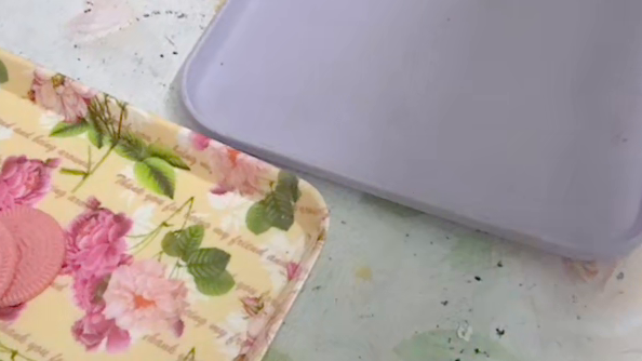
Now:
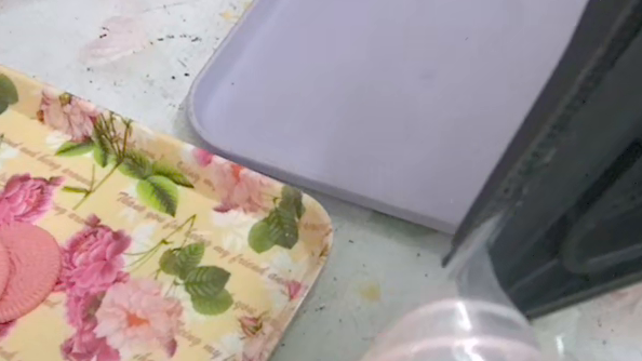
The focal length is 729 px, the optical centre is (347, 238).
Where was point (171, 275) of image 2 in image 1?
[173, 257]
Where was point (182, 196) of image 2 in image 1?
[179, 178]
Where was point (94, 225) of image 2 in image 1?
[95, 208]
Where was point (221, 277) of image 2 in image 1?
[221, 258]
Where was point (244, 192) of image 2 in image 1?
[241, 176]
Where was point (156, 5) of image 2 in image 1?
out of view
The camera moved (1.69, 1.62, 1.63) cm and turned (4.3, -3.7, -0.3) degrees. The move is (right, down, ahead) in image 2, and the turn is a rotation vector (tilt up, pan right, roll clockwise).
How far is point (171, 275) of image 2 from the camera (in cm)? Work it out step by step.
In image 1: (173, 257)
Lens distortion: small
Without the rotation = (173, 257) rotated by (-4.3, 3.7, 0.3) degrees = (221, 311)
Shift in x = 221 − 171 = 50 px
Pixels from centre = 221 − 347 = -126 px
Depth = (focal length × move right − pixels from centre × move ahead) / shift = (729 × 1.69 − (-126) × 1.63) / 50 = (1232.01 − (-205.38)) / 50 = 1437.39 / 50 = 28.7 cm
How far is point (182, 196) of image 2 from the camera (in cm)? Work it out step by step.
In image 1: (179, 178)
Lens distortion: small
Without the rotation = (179, 178) rotated by (-4.3, 3.7, 0.3) degrees = (229, 233)
Shift in x = 229 − 182 = 47 px
Pixels from centre = 229 − 347 = -118 px
Depth = (focal length × move right − pixels from centre × move ahead) / shift = (729 × 1.69 − (-118) × 1.63) / 47 = (1232.01 − (-192.34)) / 47 = 1424.35 / 47 = 30.3 cm
